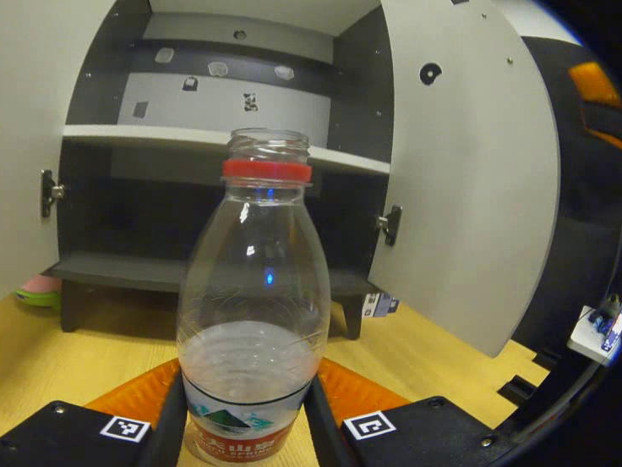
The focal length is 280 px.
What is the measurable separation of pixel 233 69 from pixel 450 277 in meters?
0.622

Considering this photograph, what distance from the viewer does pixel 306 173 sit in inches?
3.52

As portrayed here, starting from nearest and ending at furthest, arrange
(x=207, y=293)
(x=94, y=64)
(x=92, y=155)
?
1. (x=207, y=293)
2. (x=94, y=64)
3. (x=92, y=155)

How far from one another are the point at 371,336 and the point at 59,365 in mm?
488

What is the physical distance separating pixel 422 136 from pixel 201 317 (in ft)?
1.164

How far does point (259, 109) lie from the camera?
555mm

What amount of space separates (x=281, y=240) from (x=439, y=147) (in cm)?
29.8

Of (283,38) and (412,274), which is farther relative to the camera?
(283,38)

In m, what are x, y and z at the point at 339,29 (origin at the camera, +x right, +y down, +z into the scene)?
(0.120, -0.584, 0.506)

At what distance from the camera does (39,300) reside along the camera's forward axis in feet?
0.817

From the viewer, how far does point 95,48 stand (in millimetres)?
201

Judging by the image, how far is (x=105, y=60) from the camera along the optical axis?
25.4 cm

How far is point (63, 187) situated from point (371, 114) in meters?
0.506

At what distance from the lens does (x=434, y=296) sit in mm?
290

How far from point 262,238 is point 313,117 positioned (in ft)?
2.027

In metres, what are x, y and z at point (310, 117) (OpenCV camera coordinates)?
(0.012, -0.320, 0.608)

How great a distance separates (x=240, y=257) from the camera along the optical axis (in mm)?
83

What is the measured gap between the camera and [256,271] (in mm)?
84

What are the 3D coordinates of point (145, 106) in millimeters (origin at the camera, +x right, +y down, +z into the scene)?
(-343, -322, 448)

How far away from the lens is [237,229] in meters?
0.085

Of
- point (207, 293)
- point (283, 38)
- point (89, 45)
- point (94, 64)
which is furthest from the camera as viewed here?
point (283, 38)

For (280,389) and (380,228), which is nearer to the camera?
(280,389)

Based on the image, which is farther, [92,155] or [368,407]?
[92,155]
